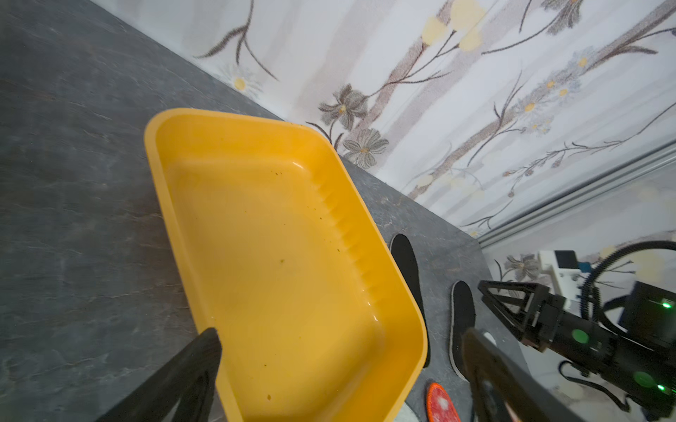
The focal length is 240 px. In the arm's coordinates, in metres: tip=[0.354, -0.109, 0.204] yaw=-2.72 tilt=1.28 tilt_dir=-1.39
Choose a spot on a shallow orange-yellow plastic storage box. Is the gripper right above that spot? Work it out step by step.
Shallow orange-yellow plastic storage box: pixel (292, 279)
Going straight down, the gripper lands at: (209, 391)
Error right in the picture ≈ 0.058 m
Error up in the picture ≈ 0.113 m
Picture right, in the arm's axes = (cos(yaw), sin(yaw)) = (cos(-2.72), sin(-2.72)) = (-0.912, -0.409)
Picture up, in the arm's axes = (-sin(yaw), cos(yaw)) = (0.409, -0.912)
Move = error right × picture right + error up × picture up = 0.058 × (-0.912, -0.409) + 0.113 × (0.409, -0.912) = (-0.007, -0.127) m
New position = tip + move = (0.354, -0.109) + (-0.007, -0.127) = (0.347, -0.236) m
Distance to move = √((-0.007)² + (-0.127)²) = 0.127 m
Lined up (within 0.02 m)? 0.127 ≥ 0.02, so no
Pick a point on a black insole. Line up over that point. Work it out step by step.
Black insole: pixel (400, 247)
Going straight down, the gripper lands at: (209, 391)
Error right in the picture ≈ 0.290 m
Error up in the picture ≈ 0.249 m
Picture right, in the arm's axes = (cos(yaw), sin(yaw)) = (cos(-2.72), sin(-2.72)) = (-0.912, -0.409)
Picture up, in the arm's axes = (-sin(yaw), cos(yaw)) = (0.409, -0.912)
Move = error right × picture right + error up × picture up = 0.290 × (-0.912, -0.409) + 0.249 × (0.409, -0.912) = (-0.163, -0.346) m
New position = tip + move = (0.354, -0.109) + (-0.163, -0.346) = (0.191, -0.455) m
Distance to move = √((-0.163)² + (-0.346)²) = 0.382 m
Already lined up (within 0.02 m)? 0.382 ≥ 0.02, so no
